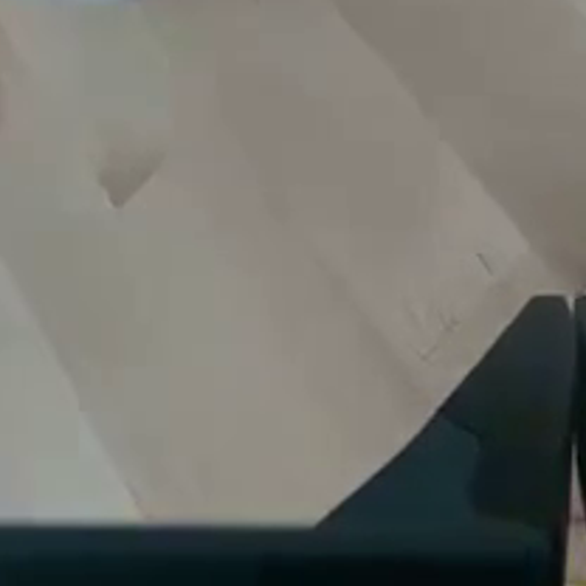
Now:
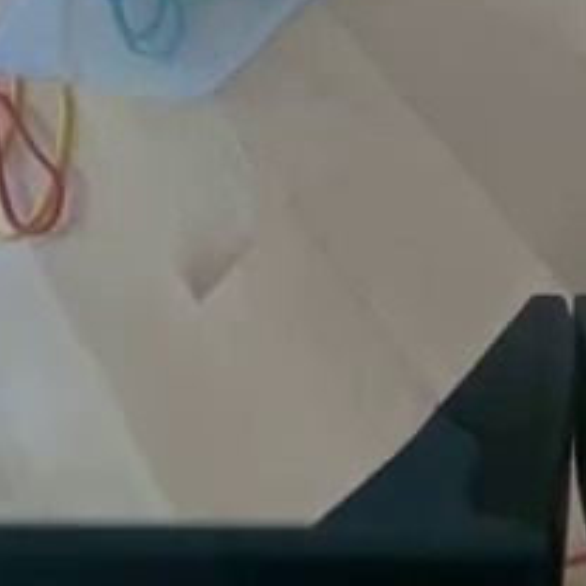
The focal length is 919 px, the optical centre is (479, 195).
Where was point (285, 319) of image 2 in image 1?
[208, 229]
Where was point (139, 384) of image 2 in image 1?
[56, 295]
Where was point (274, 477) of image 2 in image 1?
[196, 389]
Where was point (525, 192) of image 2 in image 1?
[455, 99]
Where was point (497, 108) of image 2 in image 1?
[428, 11]
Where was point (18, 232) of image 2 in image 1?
out of view
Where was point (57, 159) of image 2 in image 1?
out of view
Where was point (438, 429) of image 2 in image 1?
on the gripper
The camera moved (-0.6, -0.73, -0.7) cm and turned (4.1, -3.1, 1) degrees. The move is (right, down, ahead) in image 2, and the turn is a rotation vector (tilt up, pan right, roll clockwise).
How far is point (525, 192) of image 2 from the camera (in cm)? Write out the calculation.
Match in image 1: (455, 99)
Lens distortion: small
Without the rotation = (455, 99) rotated by (-4.1, 3.1, -1) degrees = (504, 165)
Disparity in y = 165 - 192 = -27 px
Pixels from centre = 165 - 195 = -30 px
Depth = (focal length * move down - pixels from centre * move ahead) / disparity = (919 * (-0.73) - (-30) * (-0.7)) / (-27) = (-670.87 - 21) / (-27) = -691.87 / (-27) = 25.6 cm
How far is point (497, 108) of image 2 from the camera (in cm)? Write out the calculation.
Match in image 1: (428, 11)
Lens distortion: small
Without the rotation = (428, 11) rotated by (-4.1, 3.1, -1) degrees = (476, 79)
Disparity in y = 79 - 108 = -29 px
Pixels from centre = 79 - 195 = -116 px
Depth = (focal length * move down - pixels from centre * move ahead) / disparity = (919 * (-0.73) - (-116) * (-0.7)) / (-29) = (-670.87 - 81.2) / (-29) = -752.07 / (-29) = 25.9 cm
